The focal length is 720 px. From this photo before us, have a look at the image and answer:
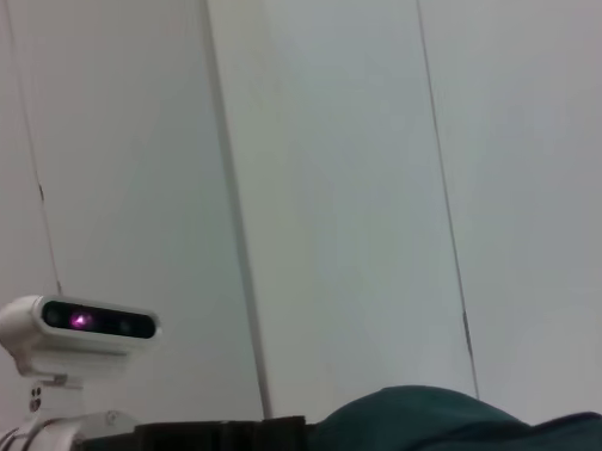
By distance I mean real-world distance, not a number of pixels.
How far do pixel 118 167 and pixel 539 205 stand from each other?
1005mm

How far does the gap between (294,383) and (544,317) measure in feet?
2.418

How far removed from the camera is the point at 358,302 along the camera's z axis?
1.004 meters

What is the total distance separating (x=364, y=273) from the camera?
38.38 inches

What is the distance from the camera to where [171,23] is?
1.486 metres

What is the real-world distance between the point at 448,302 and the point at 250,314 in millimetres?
779

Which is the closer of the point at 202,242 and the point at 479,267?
the point at 479,267

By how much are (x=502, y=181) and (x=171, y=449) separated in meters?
0.467

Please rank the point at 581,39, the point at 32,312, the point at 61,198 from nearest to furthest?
1. the point at 32,312
2. the point at 581,39
3. the point at 61,198

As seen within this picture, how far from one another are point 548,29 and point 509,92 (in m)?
0.072

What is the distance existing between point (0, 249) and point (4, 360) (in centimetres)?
21.5

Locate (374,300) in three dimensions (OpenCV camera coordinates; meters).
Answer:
(0.098, 0.100, 0.962)

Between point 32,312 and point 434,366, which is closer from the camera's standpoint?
point 32,312

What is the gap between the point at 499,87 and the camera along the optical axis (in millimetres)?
667

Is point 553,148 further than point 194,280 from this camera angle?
No

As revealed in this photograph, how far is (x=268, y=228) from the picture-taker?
4.444ft

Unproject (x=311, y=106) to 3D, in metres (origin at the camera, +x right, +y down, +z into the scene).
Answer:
(0.015, -0.168, 1.028)

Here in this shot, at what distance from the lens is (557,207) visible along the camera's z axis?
627mm

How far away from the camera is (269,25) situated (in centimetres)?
109.1

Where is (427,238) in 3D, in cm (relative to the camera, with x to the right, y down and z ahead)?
(14.4, 1.4, 82.4)

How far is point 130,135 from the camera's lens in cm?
147.0

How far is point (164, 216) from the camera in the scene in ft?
4.882

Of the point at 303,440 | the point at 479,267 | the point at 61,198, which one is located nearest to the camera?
the point at 303,440
